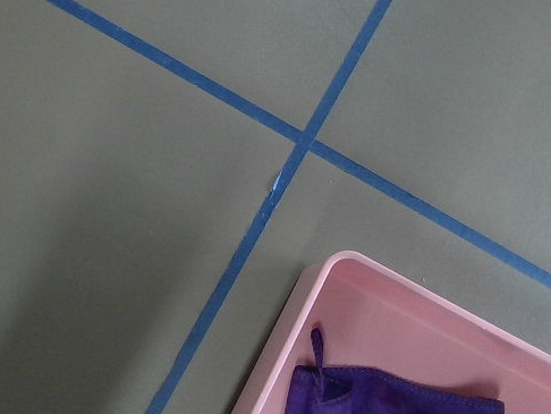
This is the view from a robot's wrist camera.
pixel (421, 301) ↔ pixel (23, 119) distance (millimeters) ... 297
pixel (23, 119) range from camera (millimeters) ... 366
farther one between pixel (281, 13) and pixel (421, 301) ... pixel (281, 13)
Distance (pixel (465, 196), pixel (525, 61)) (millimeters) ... 122
